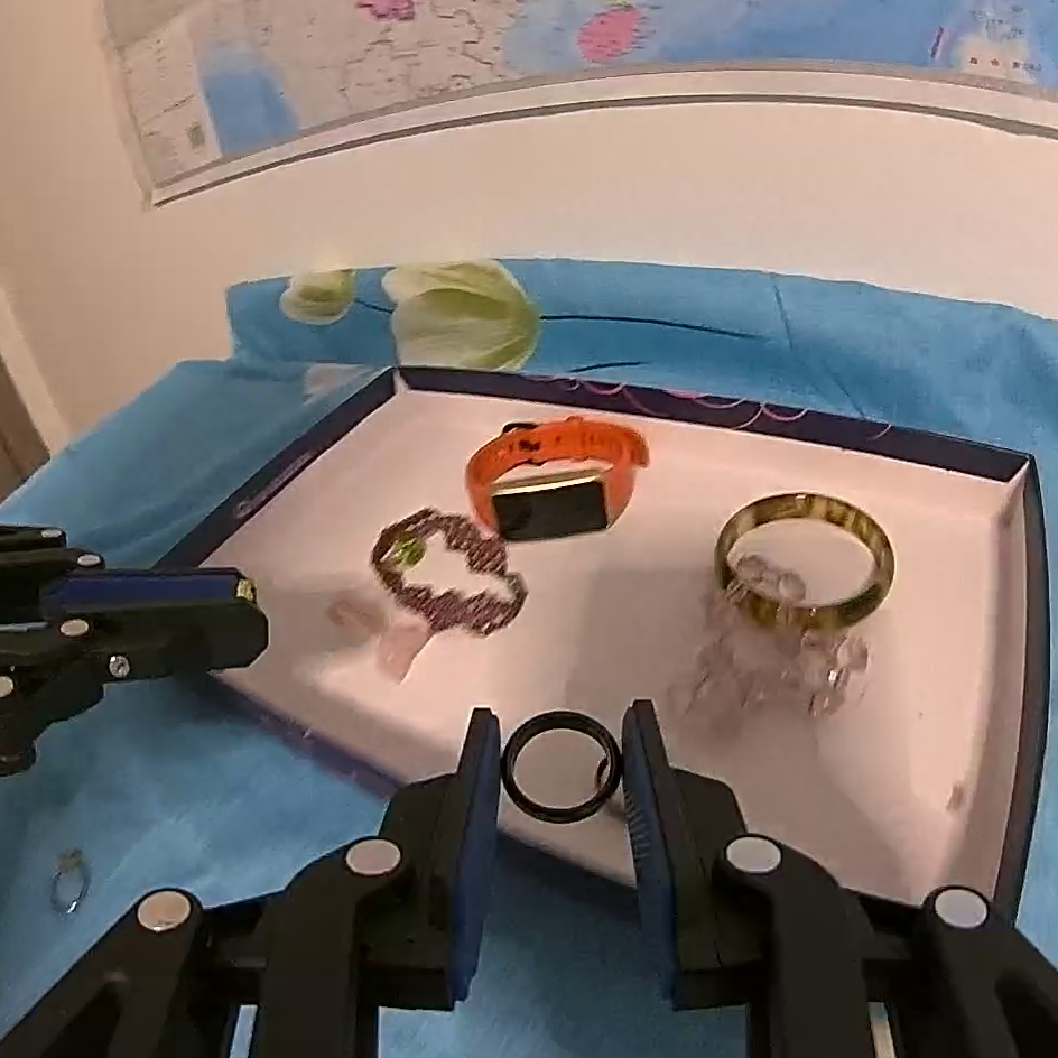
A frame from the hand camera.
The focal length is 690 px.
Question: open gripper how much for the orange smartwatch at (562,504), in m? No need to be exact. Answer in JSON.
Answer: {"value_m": 0.06}

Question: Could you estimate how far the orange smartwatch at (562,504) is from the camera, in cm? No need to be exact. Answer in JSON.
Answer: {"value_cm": 25}

